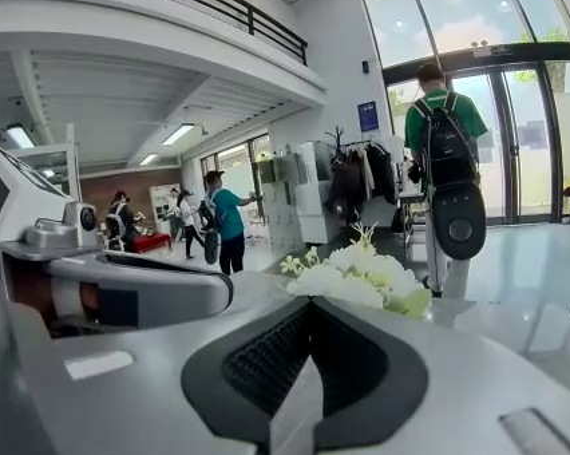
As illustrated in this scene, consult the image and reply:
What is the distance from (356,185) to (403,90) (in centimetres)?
193.3

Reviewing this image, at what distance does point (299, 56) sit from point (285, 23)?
73.6cm

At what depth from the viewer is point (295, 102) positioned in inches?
131.95

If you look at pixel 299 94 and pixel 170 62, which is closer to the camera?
pixel 170 62

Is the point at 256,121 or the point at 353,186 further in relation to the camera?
the point at 256,121

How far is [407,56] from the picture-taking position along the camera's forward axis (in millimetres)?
2185

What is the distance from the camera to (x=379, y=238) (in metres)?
2.841

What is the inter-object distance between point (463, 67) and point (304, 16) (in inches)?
125.22

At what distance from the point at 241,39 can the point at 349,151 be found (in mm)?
2103

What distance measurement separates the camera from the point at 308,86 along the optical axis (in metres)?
2.736

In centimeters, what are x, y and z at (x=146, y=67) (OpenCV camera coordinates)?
(-167.9, -174.2, 170.8)

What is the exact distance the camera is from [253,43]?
177.0 centimetres

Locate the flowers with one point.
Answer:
(355,275)

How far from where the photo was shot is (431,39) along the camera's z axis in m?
1.814

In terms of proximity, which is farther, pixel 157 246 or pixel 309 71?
pixel 157 246

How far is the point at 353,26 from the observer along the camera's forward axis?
2318mm

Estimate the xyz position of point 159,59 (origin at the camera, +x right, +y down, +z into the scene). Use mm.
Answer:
(-1192, -1436, 1334)

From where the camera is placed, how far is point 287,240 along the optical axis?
376.9cm
